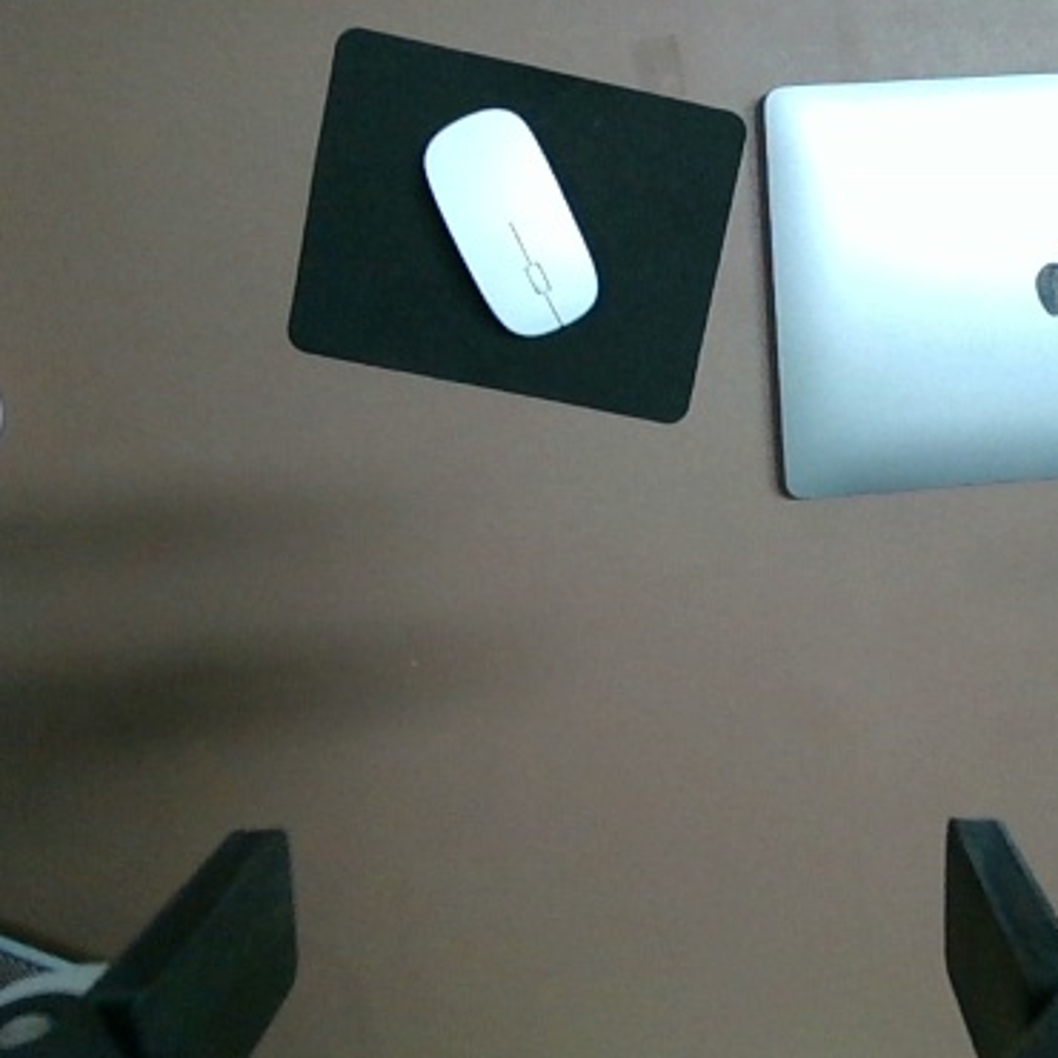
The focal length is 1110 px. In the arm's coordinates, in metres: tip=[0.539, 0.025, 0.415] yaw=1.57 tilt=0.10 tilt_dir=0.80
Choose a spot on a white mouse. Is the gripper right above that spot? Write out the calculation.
White mouse: at (498, 195)
Where the gripper would land: (619, 425)
Offset right in the image ≈ -0.055 m
Offset up in the image ≈ 0.117 m
Image right, in the arm's axes = (cos(yaw), sin(yaw)) = (cos(1.57), sin(1.57)) = (0.001, 1.000)
Image up, in the arm's axes = (-sin(yaw), cos(yaw)) = (-1.000, 0.001)
Move = offset right * image right + offset up * image up = -0.055 * (0.001, 1.000) + 0.117 * (-1.000, 0.001) = (-0.117, -0.055) m
Goal = tip + move = (0.539, 0.025) + (-0.117, -0.055) = (0.422, -0.030) m
Distance to move = sqrt((-0.117)^2 + (-0.055)^2) = 0.129 m
Lined up (within 0.02 m)? 0.129 >= 0.02, so no
